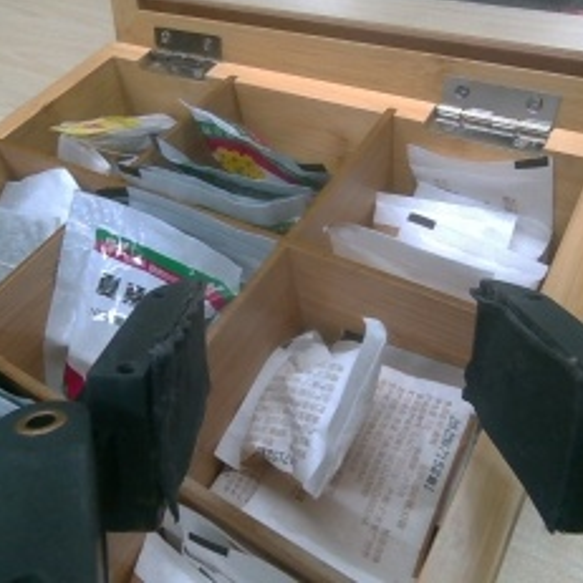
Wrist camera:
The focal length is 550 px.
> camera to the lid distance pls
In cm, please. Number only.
20.3
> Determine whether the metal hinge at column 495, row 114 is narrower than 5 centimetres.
yes
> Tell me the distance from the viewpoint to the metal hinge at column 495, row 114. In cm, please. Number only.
18.3
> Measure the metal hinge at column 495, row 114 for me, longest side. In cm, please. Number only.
3.8
